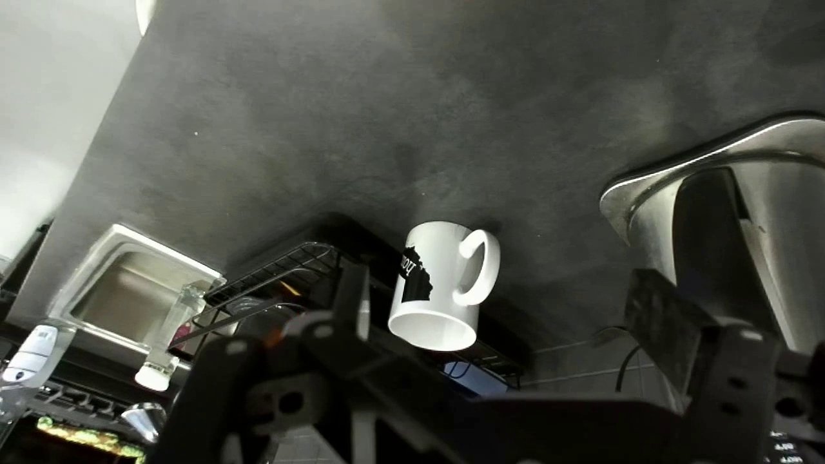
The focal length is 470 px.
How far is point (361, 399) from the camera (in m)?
0.092
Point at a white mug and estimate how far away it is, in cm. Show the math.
Pixel: (445, 270)
Opposite edges: (431, 350), (459, 224)
Size in the image = √((459 - 431)² + (350 - 224)²) = 129 px
Real size ≈ 13.3 cm
Depth = focal length × real size / size in the image = 470 × 13.3 / 129 = 48.5 cm
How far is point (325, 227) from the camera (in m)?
0.496
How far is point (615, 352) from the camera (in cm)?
60.5
